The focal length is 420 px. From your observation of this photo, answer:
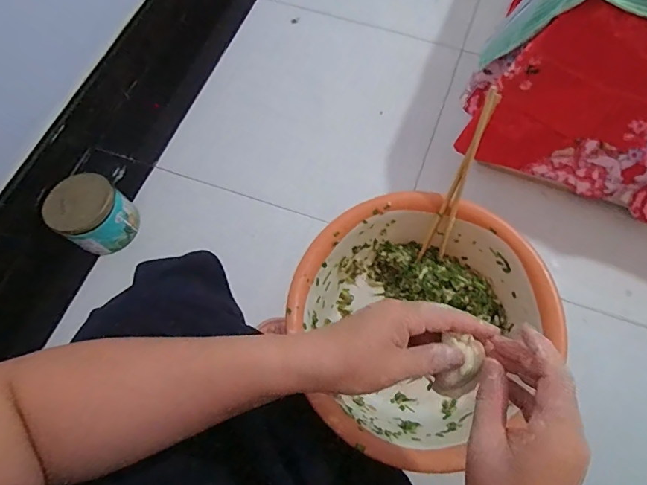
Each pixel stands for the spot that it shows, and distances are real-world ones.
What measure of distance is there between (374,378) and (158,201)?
82.0 centimetres

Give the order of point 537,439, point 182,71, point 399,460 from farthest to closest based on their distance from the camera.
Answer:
point 182,71
point 399,460
point 537,439

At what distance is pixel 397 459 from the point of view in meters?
0.395

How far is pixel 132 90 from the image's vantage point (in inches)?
42.35

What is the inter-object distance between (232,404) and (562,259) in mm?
881

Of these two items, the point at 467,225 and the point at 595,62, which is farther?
the point at 595,62

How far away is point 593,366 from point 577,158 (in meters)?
0.405

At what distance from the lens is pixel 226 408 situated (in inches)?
11.83

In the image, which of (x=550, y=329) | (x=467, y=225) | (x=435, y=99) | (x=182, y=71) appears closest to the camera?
(x=550, y=329)

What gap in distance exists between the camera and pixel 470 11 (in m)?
1.146

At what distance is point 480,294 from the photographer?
51.9 centimetres

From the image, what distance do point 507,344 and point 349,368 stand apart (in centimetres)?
11.5

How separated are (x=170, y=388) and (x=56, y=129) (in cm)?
83.1

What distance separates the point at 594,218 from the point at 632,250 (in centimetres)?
10.7

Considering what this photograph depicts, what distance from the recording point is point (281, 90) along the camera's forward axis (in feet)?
3.525

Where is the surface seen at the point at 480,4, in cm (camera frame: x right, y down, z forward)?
(43.8, -66.3, 114.7)

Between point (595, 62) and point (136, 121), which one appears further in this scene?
point (136, 121)

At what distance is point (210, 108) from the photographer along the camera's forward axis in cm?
105.5

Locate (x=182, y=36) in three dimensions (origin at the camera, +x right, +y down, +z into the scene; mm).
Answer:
(-380, -558, 1173)

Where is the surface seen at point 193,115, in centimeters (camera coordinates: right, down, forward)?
(-31.4, -30.8, 105.0)

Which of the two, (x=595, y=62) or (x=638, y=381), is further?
(x=638, y=381)

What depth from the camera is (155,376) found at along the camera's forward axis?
0.975 feet

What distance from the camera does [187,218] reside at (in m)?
0.964
